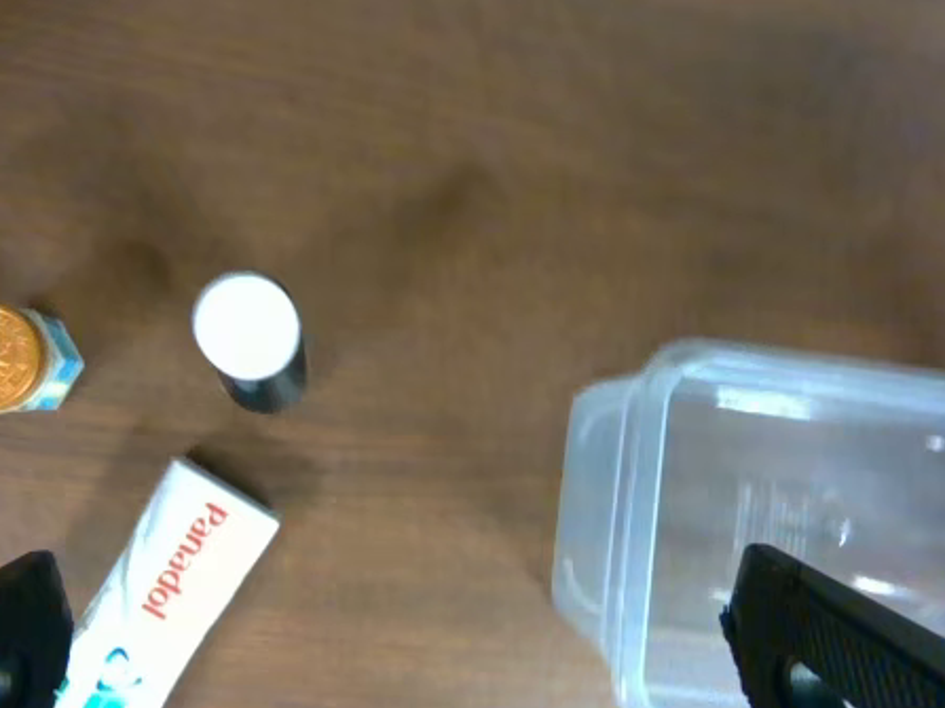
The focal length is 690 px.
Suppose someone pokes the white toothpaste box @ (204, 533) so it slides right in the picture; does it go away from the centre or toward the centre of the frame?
Toward the centre.
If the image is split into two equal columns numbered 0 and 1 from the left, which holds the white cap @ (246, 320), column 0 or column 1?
Column 0.
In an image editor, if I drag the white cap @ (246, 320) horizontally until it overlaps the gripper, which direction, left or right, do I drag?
Right.
